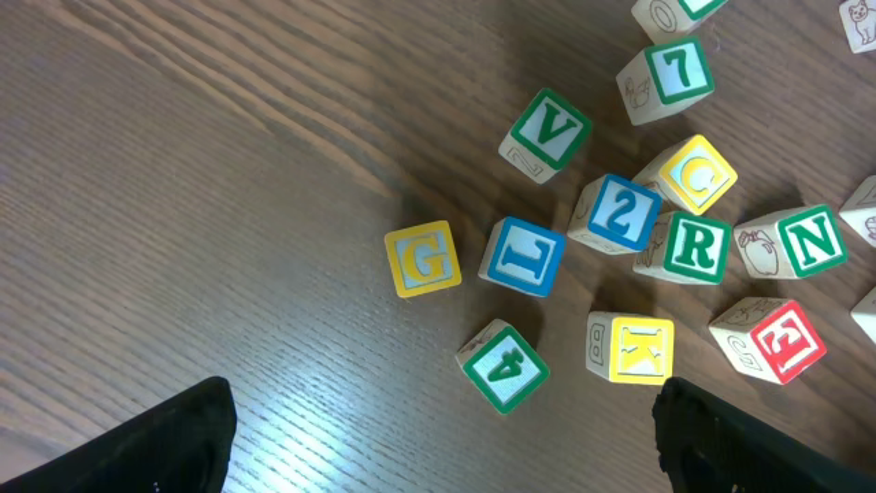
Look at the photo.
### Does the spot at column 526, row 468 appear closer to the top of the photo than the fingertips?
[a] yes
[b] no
b

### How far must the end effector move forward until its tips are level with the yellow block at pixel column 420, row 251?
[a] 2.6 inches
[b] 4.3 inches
b

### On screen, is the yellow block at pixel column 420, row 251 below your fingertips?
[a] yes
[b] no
b

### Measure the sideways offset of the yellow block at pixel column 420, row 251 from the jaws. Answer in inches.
0.3 inches left

